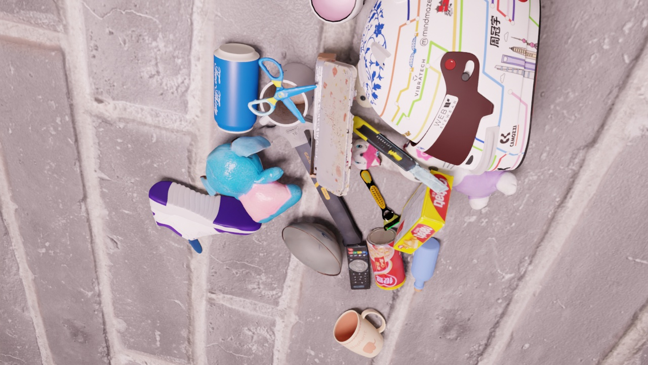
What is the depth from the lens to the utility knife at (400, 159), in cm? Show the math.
Opposite edges: (353, 122), (445, 191)
Actual size across the line of sight ≈ 19.8 cm
Size in pixels = √((445 - 353)² + (191 - 122)²) = 115 px
Focal length ≈ 460 px
Depth = focal length · actual size / size in pixels = 460 · 19.8 / 115 = 79.2 cm
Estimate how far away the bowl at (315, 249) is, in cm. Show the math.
Opposite edges: (283, 228), (341, 267)
Actual size across the line of sight ≈ 14.9 cm
Size in pixels = √((341 - 283)² + (267 - 228)²) = 70 px
Depth = focal length · actual size / size in pixels = 460 · 14.9 / 70 = 97.9 cm
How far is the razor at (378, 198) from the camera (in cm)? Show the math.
Opposite edges: (368, 170), (393, 226)
Actual size across the line of sight ≈ 12.6 cm
Size in pixels = √((393 - 368)² + (226 - 170)²) = 61 px
Depth = focal length · actual size / size in pixels = 460 · 12.6 / 61 = 95.0 cm
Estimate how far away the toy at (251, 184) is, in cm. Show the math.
Opposite edges: (221, 144), (271, 220)
Actual size across the line of sight ≈ 18.1 cm
Size in pixels = √((271 - 221)² + (220 - 144)²) = 91 px
Depth = focal length · actual size / size in pixels = 460 · 18.1 / 91 = 91.5 cm
